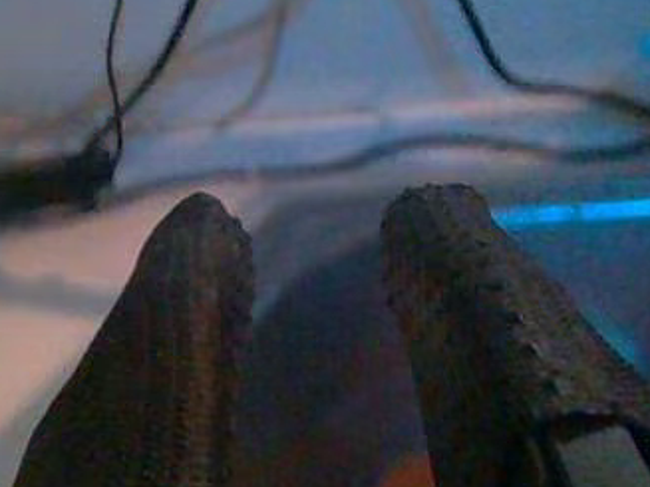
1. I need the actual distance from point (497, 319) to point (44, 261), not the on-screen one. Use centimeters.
40.6 centimeters
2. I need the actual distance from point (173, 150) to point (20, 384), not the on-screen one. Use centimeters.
26.6 centimeters
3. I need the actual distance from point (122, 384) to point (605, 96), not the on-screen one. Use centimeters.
45.3 centimeters
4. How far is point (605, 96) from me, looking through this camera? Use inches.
18.6 inches
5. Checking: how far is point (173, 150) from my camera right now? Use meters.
0.548 meters
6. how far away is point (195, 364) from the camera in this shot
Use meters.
0.073 meters
